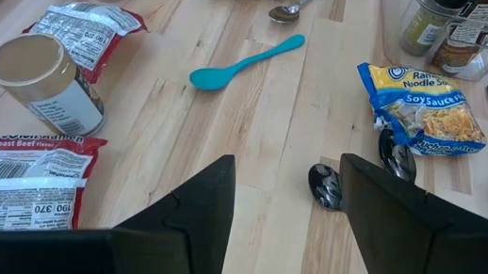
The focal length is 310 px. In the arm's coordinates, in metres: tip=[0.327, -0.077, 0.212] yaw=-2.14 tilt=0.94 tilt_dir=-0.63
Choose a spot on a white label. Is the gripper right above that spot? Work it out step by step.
White label: at (69, 110)
Where the gripper would land: (257, 261)
Error right in the image ~ -0.185 m
Error up in the image ~ 0.119 m
Image right, in the arm's axes = (cos(yaw), sin(yaw)) = (cos(-2.14), sin(-2.14)) = (-0.539, -0.842)
Image up, in the arm's axes = (-sin(yaw), cos(yaw)) = (0.842, -0.539)
Move = error right * image right + error up * image up = -0.185 * (-0.539, -0.842) + 0.119 * (0.842, -0.539) = (0.200, 0.092) m
New position = tip + move = (0.327, -0.077) + (0.200, 0.092) = (0.527, 0.015) m
Length of the move = sqrt(0.200**2 + 0.092**2) = 0.220 m
Lined up (within 0.02 m)? 0.220 >= 0.02, so no
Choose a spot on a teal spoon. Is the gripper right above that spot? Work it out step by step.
Teal spoon: at (209, 78)
Where the gripper would land: (257, 261)
Error right in the image ~ -0.064 m
Error up in the image ~ 0.205 m
Image right, in the arm's axes = (cos(yaw), sin(yaw)) = (cos(-2.14), sin(-2.14)) = (-0.539, -0.842)
Image up, in the arm's axes = (-sin(yaw), cos(yaw)) = (0.842, -0.539)
Move = error right * image right + error up * image up = -0.064 * (-0.539, -0.842) + 0.205 * (0.842, -0.539) = (0.207, -0.057) m
New position = tip + move = (0.327, -0.077) + (0.207, -0.057) = (0.534, -0.134) m
Length of the move = sqrt(0.207**2 + (-0.057)**2) = 0.215 m
Lined up (within 0.02 m)? 0.215 >= 0.02, so no
